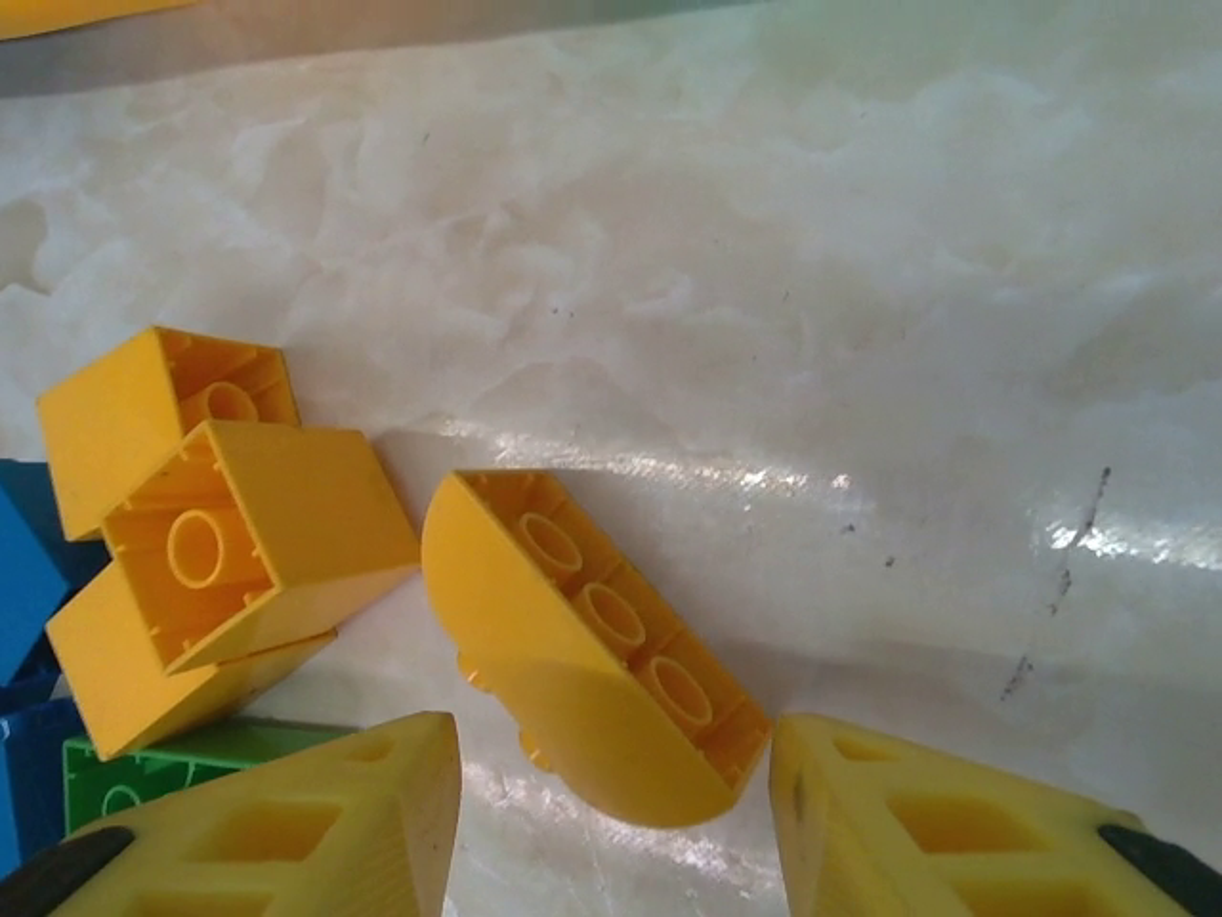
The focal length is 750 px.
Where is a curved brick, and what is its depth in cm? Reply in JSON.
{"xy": [592, 648], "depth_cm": 11.0}
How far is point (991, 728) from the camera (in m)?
0.117
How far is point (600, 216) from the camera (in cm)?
14.2
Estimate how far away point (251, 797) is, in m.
0.070
